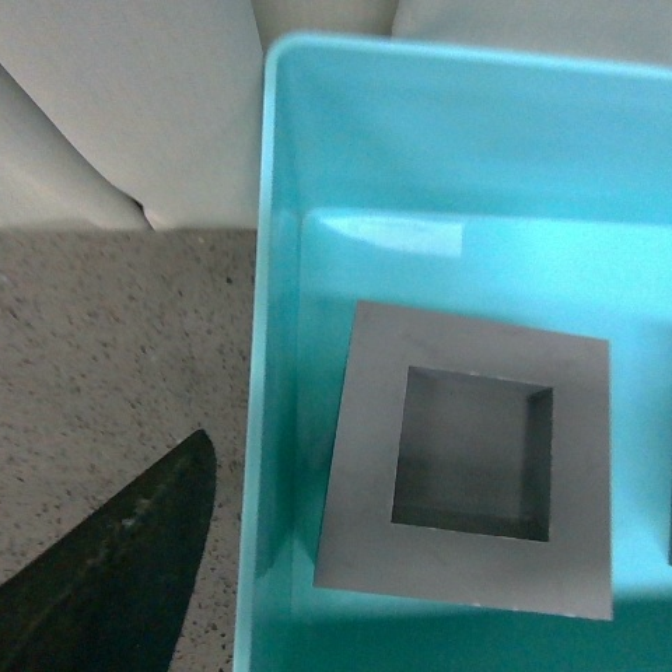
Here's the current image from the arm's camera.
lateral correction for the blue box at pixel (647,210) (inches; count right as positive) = 5
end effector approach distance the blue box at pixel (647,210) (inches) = 8
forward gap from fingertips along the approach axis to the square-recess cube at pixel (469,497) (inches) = 2
